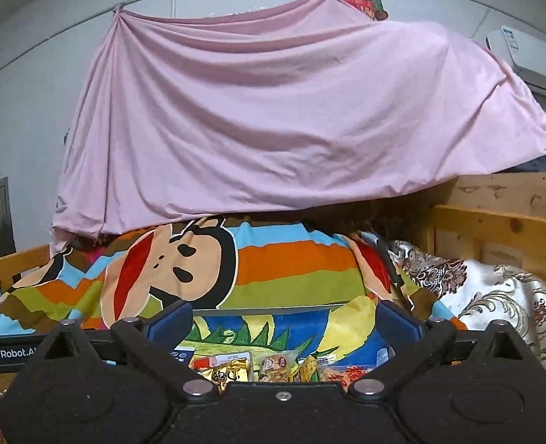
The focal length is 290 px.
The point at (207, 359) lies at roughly 0.405 m from the camera.
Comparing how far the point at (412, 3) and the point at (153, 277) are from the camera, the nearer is the point at (153, 277).
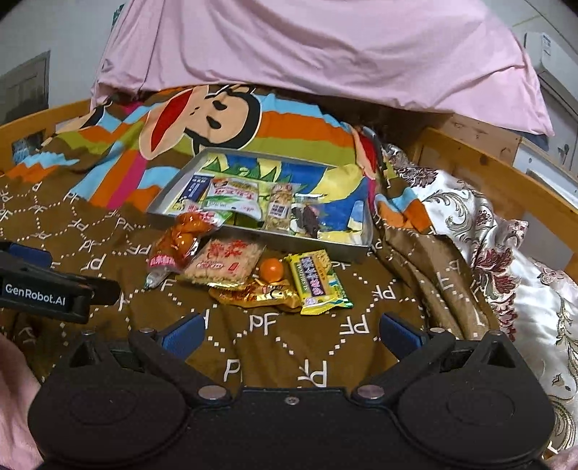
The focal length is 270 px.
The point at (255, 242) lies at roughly 0.368 m from the camera.
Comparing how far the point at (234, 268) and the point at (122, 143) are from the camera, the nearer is the point at (234, 268).
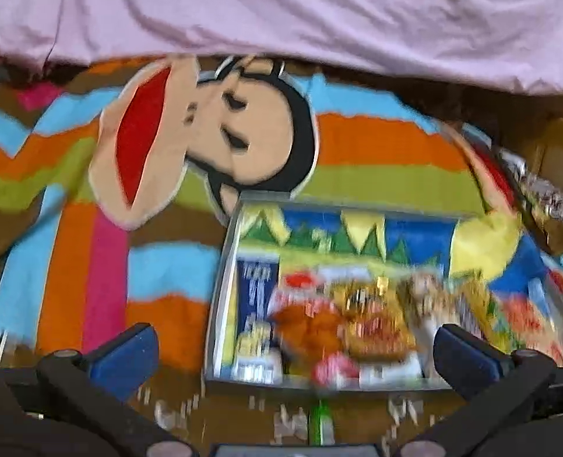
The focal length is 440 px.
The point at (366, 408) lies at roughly 0.316 m from the camera.
